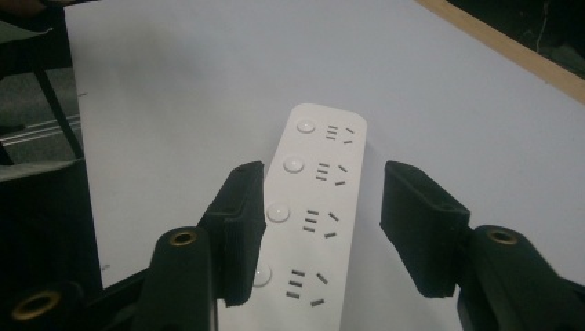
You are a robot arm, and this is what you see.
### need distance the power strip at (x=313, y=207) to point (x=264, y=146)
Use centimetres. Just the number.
9.5

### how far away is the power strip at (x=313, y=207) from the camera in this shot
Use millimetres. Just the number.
202

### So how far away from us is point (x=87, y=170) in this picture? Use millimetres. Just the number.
245

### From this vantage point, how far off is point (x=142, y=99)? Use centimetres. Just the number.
30.2

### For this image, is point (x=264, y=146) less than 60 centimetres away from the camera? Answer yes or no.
yes

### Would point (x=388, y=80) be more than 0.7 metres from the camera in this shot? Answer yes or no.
no

